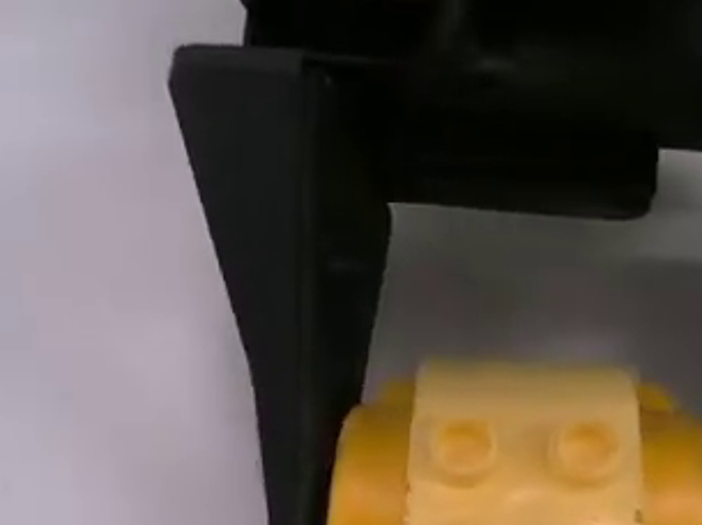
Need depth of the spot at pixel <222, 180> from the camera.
5.0 inches

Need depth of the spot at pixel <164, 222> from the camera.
8.3 inches

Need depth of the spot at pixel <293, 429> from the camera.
5.1 inches

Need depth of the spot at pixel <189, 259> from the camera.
8.0 inches

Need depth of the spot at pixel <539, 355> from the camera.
6.9 inches

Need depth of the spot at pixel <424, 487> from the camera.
4.6 inches

